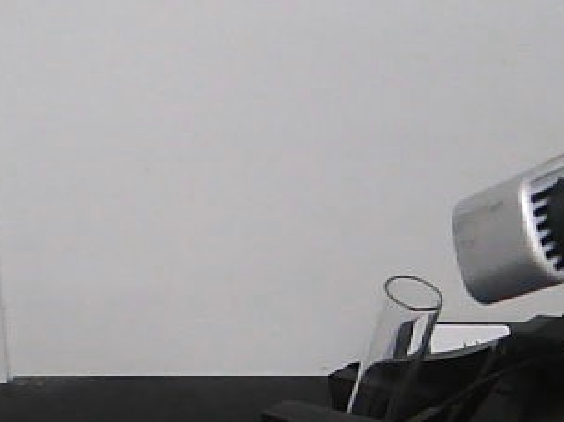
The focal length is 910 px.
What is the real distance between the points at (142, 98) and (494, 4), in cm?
34.2
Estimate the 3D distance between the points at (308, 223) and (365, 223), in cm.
5.8
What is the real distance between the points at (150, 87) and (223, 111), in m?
0.075
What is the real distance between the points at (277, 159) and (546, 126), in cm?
26.6
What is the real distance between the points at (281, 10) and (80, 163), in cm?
24.5
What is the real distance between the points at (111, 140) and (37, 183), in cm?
8.8
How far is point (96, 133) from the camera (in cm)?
89.2
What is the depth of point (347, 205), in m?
0.921
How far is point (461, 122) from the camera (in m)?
0.886
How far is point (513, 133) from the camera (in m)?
0.893
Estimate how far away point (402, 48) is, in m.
0.858
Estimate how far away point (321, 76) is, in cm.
86.6
